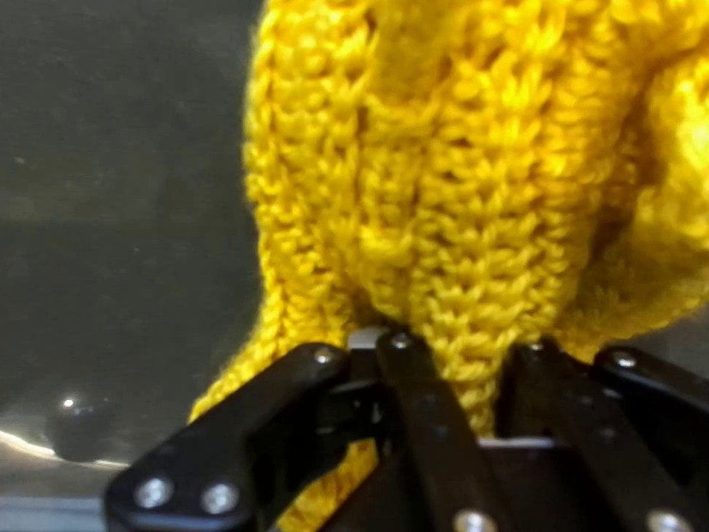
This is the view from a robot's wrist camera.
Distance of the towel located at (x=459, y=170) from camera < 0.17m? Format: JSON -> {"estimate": true}
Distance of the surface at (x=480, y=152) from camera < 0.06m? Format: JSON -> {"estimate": false}
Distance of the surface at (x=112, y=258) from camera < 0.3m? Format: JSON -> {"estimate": true}
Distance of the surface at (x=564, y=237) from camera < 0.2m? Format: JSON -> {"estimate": true}
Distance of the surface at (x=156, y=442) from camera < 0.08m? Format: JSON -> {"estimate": false}
